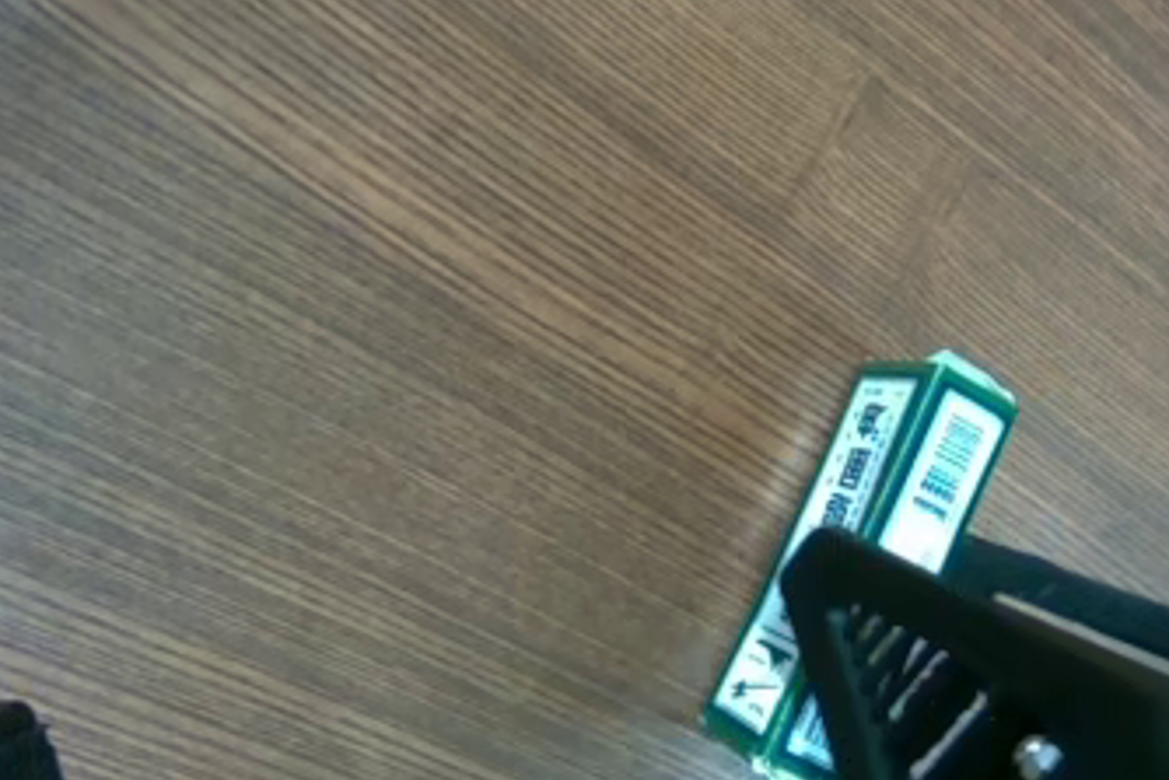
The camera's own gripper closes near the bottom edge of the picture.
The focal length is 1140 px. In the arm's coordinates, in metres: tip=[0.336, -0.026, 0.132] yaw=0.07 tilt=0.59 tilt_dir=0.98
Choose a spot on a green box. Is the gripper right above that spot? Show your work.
Green box: pixel (925, 424)
Going straight down, the gripper lands at: (348, 525)
Offset right in the image ≈ 0.117 m
Offset up in the image ≈ 0.021 m
Image right, in the arm's axes = (cos(yaw), sin(yaw)) = (cos(0.07), sin(0.07)) = (0.998, 0.070)
Image up, in the arm's axes = (-sin(yaw), cos(yaw)) = (-0.070, 0.998)
Move = offset right · image right + offset up · image up = 0.117 · (0.998, 0.070) + 0.021 · (-0.070, 0.998) = (0.115, 0.029) m
New position = tip + move = (0.336, -0.026) + (0.115, 0.029) = (0.451, 0.003) m
Length of the move = √(0.115² + 0.029²) = 0.119 m
Lined up (within 0.02 m)? 0.119 ≥ 0.02, so no
